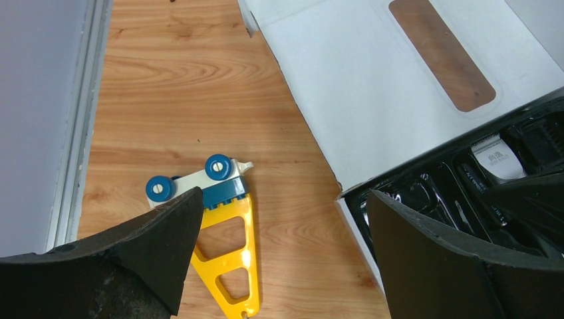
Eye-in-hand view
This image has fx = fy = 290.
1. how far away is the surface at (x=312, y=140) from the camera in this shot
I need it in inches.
13.8 inches
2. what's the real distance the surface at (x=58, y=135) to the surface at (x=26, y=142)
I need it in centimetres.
5.0 centimetres
